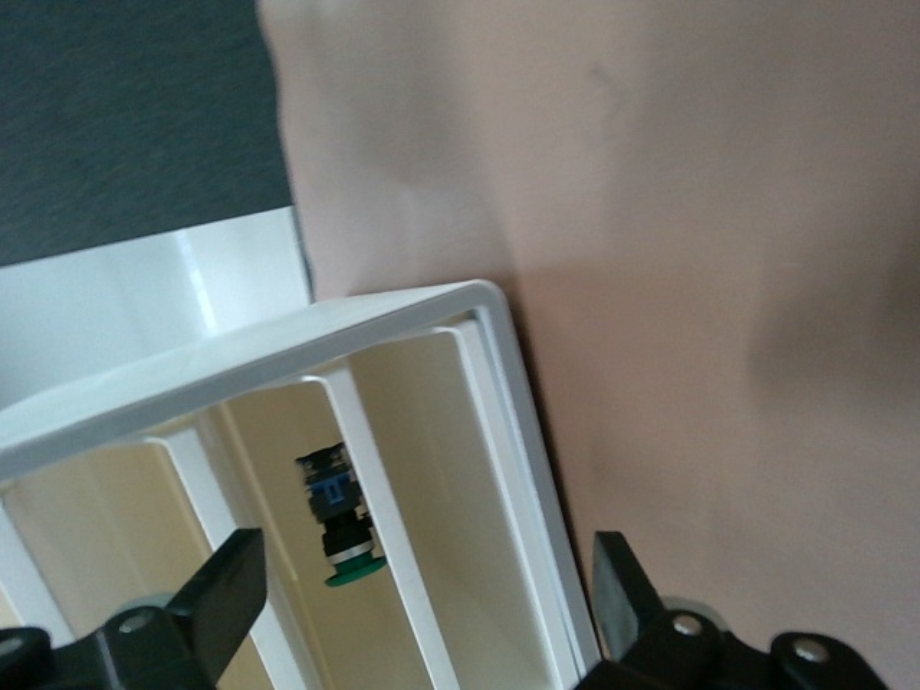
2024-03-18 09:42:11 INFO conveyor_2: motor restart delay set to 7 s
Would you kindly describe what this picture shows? A black gripper is above a white divided bin that holds a small black part with a green cap, next to a plain pinkish-beige surface.
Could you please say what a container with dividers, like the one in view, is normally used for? Sorting and storing small items
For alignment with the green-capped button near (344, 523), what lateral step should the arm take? Roughly 0.060m left.
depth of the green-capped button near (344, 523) That's 0.322m.
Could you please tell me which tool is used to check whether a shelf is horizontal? A spirit level
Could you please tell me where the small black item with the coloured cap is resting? In a compartment of the white tray
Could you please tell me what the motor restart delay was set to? 7 s
